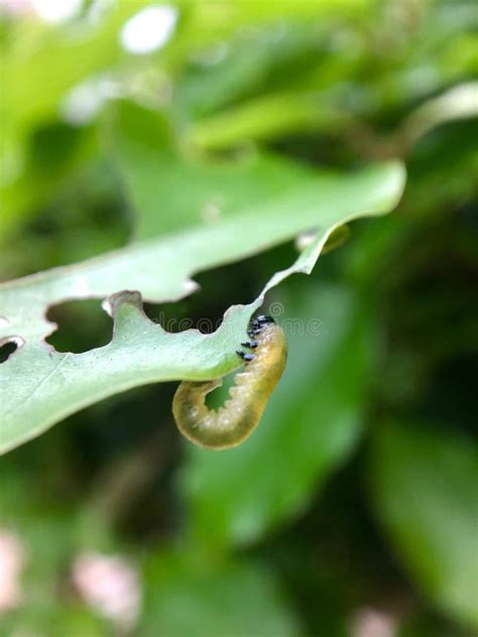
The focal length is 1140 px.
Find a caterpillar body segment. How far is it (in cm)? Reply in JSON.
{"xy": [239, 394], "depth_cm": 9.3}
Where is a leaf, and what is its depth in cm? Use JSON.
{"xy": [289, 426], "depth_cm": 13.8}
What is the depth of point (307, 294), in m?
0.145
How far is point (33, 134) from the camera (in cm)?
15.8
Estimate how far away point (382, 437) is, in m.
0.151
